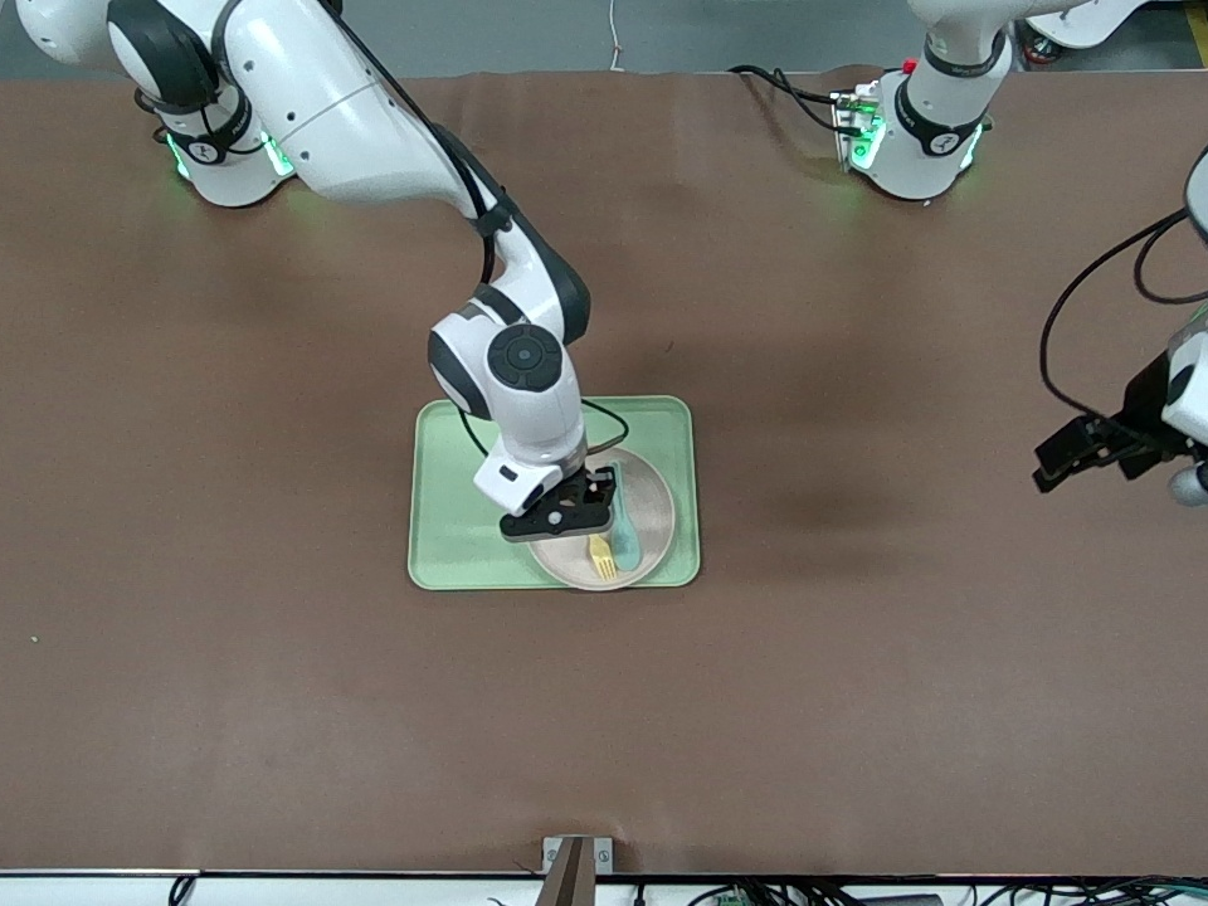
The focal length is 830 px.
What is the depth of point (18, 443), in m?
1.17
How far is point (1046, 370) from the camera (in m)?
1.18
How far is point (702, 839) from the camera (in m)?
0.97
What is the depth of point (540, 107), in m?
1.35
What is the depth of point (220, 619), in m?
1.08
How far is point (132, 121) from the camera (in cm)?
137.0
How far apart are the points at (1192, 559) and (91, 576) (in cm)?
144.3
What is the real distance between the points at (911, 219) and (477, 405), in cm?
82.5
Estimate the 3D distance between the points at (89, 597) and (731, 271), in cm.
100.0
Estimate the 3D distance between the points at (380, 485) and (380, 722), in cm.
31.2
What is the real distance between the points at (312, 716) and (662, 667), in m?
0.44
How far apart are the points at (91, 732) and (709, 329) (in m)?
0.97
